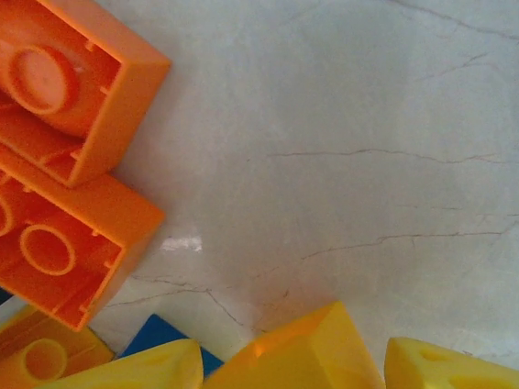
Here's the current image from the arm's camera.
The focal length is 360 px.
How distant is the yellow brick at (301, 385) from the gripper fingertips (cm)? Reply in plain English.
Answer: 1.6 cm in a straight line.
